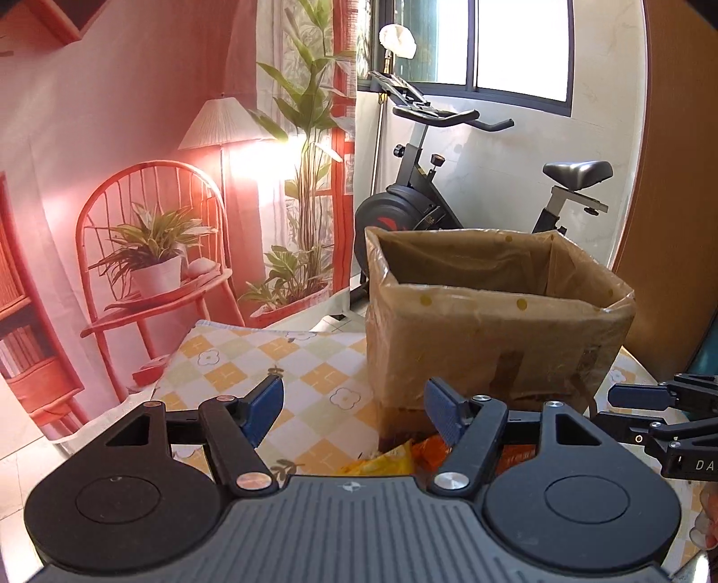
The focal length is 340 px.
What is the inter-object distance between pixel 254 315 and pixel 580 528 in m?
1.067

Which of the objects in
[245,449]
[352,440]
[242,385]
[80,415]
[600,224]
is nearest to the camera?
[245,449]

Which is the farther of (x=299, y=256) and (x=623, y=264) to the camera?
(x=299, y=256)

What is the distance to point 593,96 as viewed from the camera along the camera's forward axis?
82.7cm

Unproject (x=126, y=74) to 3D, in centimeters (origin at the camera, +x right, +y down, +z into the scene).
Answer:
(-48.8, -49.4, 46.8)

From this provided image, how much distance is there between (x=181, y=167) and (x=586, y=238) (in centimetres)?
141.0

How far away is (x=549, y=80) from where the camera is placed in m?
1.022

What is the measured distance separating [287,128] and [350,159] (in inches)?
11.44

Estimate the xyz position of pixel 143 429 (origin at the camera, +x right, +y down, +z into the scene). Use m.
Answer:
(-0.061, 0.037, 0.079)

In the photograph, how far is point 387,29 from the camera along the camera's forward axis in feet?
4.190

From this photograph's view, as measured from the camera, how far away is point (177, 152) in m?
0.656

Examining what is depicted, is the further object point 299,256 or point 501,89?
point 501,89

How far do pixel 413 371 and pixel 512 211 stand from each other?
48.71 inches

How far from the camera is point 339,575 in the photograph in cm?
3.7

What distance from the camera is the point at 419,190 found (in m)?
1.272

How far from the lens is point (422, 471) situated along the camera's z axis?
319 mm

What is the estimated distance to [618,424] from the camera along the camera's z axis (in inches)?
6.27

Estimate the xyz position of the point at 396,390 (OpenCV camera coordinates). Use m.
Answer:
(0.044, 0.087, 0.326)

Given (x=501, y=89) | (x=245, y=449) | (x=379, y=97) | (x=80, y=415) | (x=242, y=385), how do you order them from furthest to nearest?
(x=379, y=97) > (x=501, y=89) > (x=80, y=415) > (x=242, y=385) > (x=245, y=449)

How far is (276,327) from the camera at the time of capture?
1.133 meters

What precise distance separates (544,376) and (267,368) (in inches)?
15.95

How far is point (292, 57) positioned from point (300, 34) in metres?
0.083
